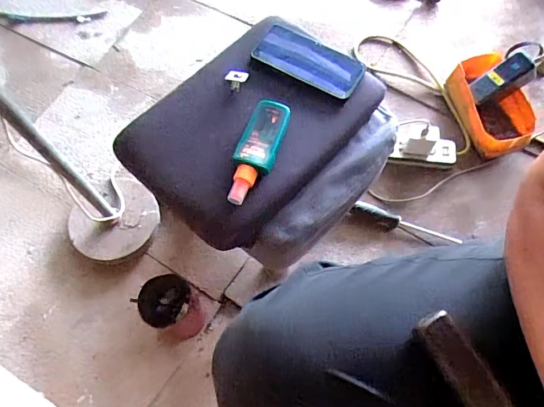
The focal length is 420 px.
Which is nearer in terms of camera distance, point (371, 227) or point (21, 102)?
point (371, 227)

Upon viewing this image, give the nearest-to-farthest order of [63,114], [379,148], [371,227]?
[379,148], [371,227], [63,114]

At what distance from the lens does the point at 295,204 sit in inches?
22.45

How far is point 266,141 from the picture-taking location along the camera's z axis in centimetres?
55.2

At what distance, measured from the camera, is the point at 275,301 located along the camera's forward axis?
1.125 feet

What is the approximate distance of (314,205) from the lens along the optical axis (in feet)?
1.898

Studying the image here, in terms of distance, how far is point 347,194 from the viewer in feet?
1.948

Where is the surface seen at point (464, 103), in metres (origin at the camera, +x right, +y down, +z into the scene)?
(0.403, -0.209, 0.875)

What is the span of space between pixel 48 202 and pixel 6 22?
1.643ft

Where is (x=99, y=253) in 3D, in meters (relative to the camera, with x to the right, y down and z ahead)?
(-0.323, 0.093, 0.783)

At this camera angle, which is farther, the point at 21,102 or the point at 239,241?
the point at 21,102

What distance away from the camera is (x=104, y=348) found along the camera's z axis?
72.8 cm

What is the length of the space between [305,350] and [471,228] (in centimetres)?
62.1

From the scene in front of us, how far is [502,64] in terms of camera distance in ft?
2.770

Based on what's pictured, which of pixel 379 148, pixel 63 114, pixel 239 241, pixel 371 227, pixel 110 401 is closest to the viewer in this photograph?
pixel 239 241

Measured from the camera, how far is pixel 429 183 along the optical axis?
2.762 ft

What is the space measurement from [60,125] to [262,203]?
596 millimetres

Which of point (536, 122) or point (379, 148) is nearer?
point (379, 148)

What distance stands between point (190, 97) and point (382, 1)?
0.706 m

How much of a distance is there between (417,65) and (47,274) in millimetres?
897

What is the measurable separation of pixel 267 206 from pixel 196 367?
1.145 ft

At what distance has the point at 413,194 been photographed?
0.840 metres

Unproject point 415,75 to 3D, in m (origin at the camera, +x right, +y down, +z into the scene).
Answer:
(0.325, -0.290, 0.948)
